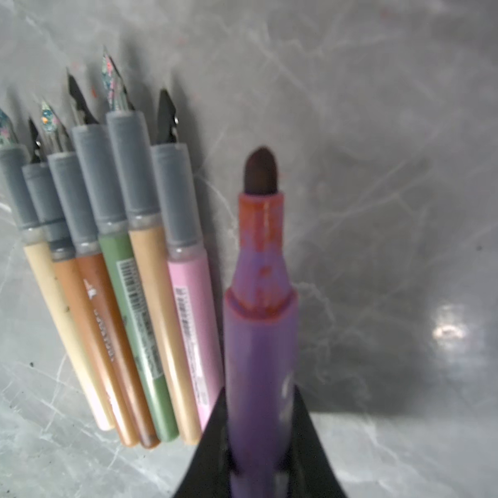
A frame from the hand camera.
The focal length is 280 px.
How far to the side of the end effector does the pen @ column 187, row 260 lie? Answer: About 0.02 metres left.
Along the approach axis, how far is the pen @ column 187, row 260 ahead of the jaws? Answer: 0.01 metres more.
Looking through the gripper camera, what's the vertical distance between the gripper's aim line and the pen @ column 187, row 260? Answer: Jog 0.05 metres up.
